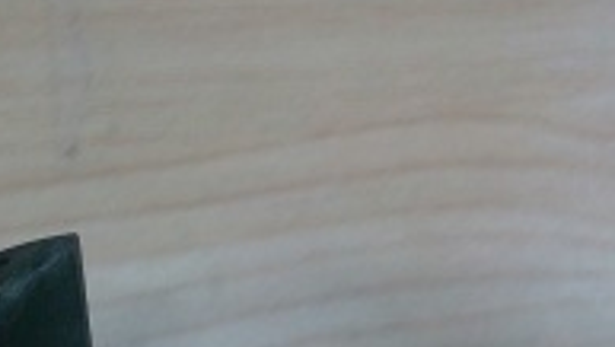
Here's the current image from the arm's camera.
Of pixel (x=524, y=20) and pixel (x=575, y=141), the one nearer the lens is pixel (x=575, y=141).
The camera's distance to pixel (x=135, y=154) comes out to 15.5 cm.
Pixel (x=342, y=211) appears at a camera distance of 14.7 cm.
The distance from the camera to pixel (x=380, y=52) is 17.8 cm.
A string stretched from pixel (x=524, y=20) to pixel (x=250, y=113) would measure 8.0 cm.
The 3D distance between pixel (x=342, y=211) and pixel (x=380, y=52) comes to 5.0 cm.
The straight-line distance between pixel (x=575, y=141) and pixel (x=135, y=154) is 10.1 cm.
